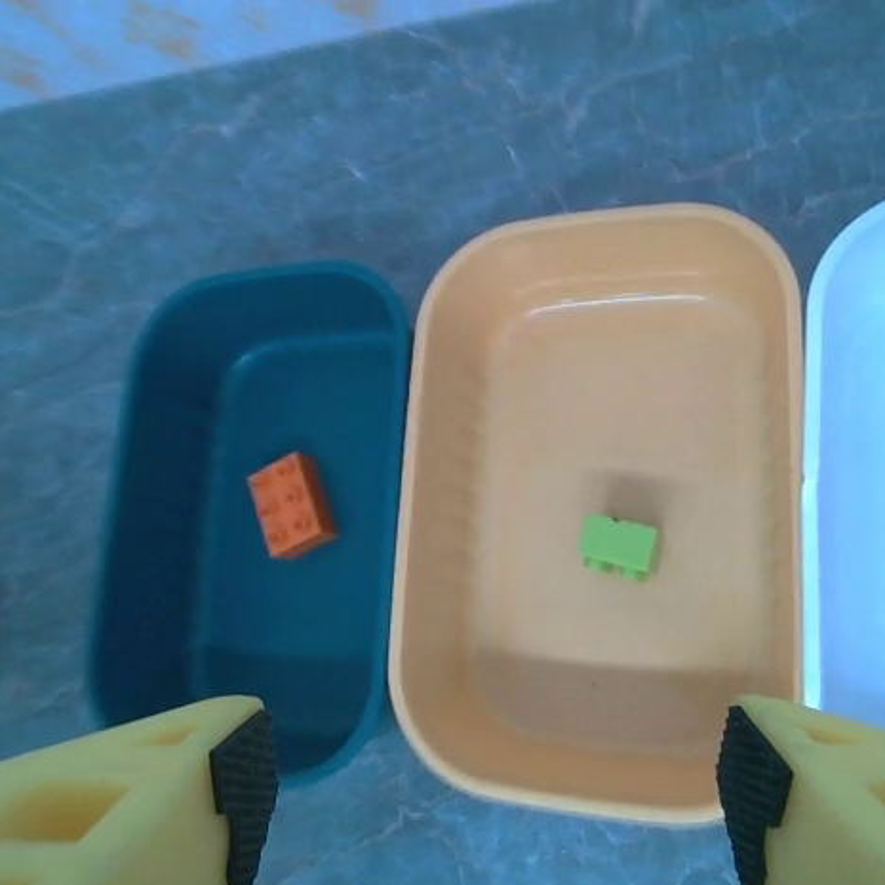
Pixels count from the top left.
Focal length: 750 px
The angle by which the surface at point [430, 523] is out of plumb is 4°.
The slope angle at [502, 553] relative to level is 1°.
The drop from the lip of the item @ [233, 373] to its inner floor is 63mm.
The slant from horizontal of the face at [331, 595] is 1°.
